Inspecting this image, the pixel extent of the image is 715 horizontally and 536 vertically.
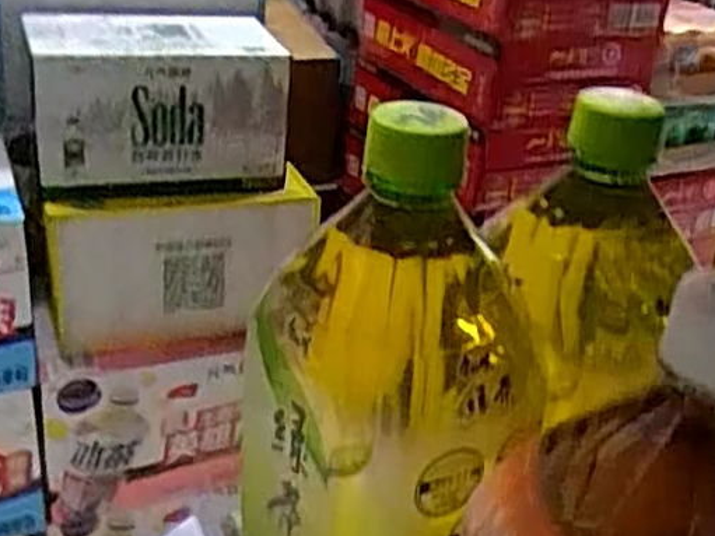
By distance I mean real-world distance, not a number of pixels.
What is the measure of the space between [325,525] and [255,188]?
987 mm

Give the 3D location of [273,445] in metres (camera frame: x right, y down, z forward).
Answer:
(-0.027, 0.058, 0.330)

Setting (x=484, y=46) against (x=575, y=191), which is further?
(x=484, y=46)

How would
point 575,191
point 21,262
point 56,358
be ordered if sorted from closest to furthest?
1. point 575,191
2. point 21,262
3. point 56,358

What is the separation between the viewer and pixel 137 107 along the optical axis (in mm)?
1178

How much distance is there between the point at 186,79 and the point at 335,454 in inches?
37.14

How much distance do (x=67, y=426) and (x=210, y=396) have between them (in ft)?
0.59

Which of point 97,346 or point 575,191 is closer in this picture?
point 575,191

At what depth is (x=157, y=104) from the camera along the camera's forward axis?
3.882ft

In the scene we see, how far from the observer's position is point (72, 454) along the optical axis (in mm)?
1291

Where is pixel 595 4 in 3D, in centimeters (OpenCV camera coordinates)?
(29.7, -32.9, 122.7)

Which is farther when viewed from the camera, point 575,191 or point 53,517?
point 53,517

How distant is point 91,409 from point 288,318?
100.3 centimetres

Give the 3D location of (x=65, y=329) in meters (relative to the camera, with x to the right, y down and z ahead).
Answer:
(-0.360, 0.076, 1.262)

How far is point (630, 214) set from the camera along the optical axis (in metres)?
0.36

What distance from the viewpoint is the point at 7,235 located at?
1116 mm

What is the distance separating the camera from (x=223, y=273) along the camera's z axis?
129.9 centimetres

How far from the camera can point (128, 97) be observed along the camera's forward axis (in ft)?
3.83

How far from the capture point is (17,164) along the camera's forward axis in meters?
1.27

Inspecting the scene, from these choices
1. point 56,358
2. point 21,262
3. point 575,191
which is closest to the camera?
point 575,191

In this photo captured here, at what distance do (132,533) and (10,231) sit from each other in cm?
50.4

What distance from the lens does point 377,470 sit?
291 mm

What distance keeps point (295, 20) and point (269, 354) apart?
1.70m
